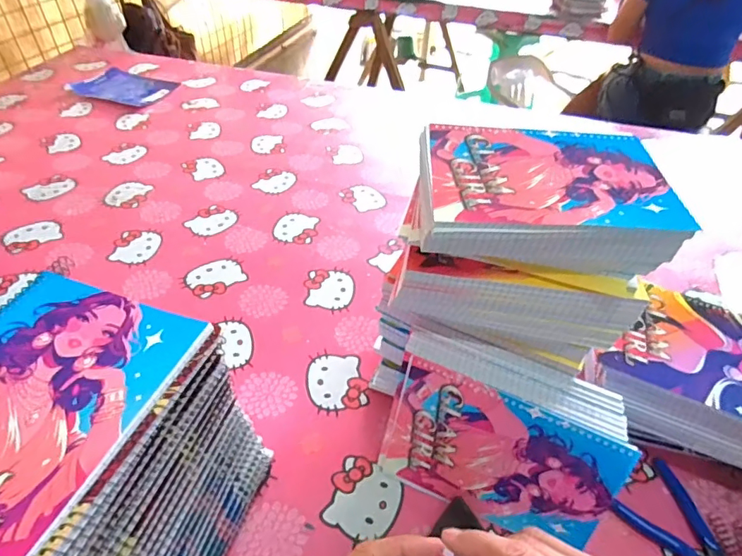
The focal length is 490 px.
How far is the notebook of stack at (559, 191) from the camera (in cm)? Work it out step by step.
Edges: (419, 198), (693, 217)
True size ≈ 24.2 cm
Size in the image = √((693 − 419)² + (217 − 198)²) = 275 px
Depth = focal length × true size ÷ size in the image = 490 × 24.2 ÷ 275 = 43.1 cm
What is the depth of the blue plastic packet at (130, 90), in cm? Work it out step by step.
Edges: (67, 87), (178, 83)
True size ≈ 27.6 cm
Size in the image = √((178 − 67)² + (87 − 83)²) = 111 px
Depth = focal length × true size ÷ size in the image = 490 × 27.6 ÷ 111 = 121.8 cm
